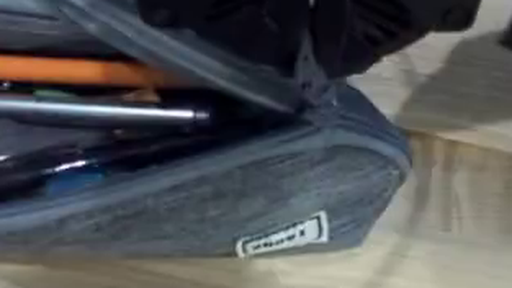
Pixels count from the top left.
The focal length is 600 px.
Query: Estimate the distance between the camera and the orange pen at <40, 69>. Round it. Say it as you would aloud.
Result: twenty-five centimetres
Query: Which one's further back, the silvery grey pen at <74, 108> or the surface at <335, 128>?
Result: the silvery grey pen at <74, 108>
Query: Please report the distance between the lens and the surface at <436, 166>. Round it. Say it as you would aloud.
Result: twenty-nine centimetres
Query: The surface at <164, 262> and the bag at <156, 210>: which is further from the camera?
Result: the surface at <164, 262>
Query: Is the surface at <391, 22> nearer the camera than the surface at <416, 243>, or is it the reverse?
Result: the surface at <391, 22>
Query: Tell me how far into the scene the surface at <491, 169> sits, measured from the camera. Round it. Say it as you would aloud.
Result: twenty-nine centimetres
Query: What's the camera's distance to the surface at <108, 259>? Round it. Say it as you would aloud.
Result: twenty-eight centimetres
